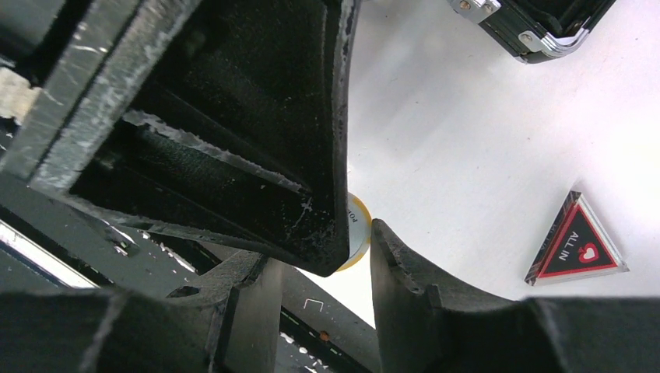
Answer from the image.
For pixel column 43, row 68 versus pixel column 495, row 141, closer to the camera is pixel column 43, row 68.
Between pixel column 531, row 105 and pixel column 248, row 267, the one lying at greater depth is pixel column 531, row 105.
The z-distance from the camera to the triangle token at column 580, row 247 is 8.9 inches.
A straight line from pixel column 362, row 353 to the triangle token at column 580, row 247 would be 6.7 inches long.
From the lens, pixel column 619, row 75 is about 8.4 inches away.
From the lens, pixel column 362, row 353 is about 10.0 inches away.
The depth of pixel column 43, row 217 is 8.1 inches.
